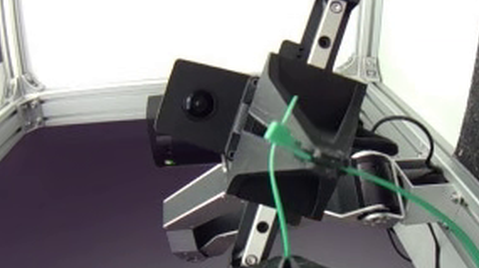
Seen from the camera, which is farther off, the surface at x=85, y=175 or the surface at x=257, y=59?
surface at x=85, y=175
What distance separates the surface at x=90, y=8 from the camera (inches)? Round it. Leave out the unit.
28
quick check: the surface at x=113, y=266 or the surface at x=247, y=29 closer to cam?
surface at x=247, y=29
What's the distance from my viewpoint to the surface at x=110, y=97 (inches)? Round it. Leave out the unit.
30
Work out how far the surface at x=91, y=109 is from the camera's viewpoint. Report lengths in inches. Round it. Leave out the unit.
31
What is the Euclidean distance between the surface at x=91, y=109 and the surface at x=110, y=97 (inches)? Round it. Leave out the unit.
2
